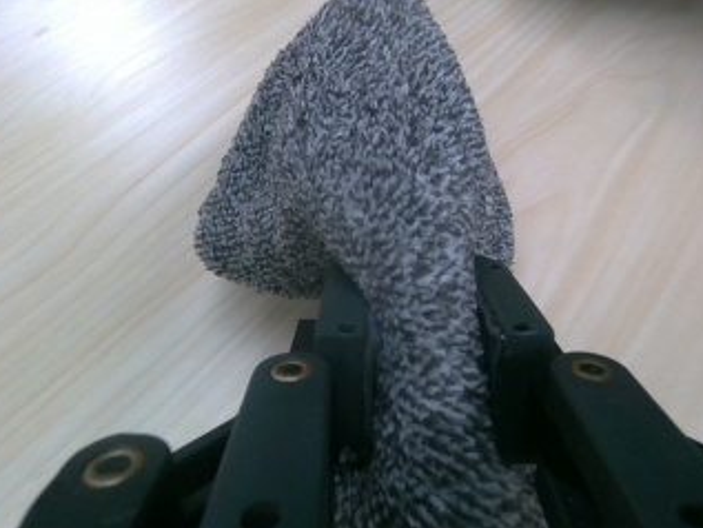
how much further back is the spot at pixel 659,98 compared to the spot at pixel 409,207
Options: 4 inches | 5 inches
5 inches
Tell which is farther away: the spot at pixel 103,353 or the cloth at 375,187.
Options: the cloth at 375,187 | the spot at pixel 103,353
the spot at pixel 103,353
For this image, determine the depth of the spot at pixel 440,351.
Options: 3 inches | 8 inches | 5 inches | 2 inches
3 inches
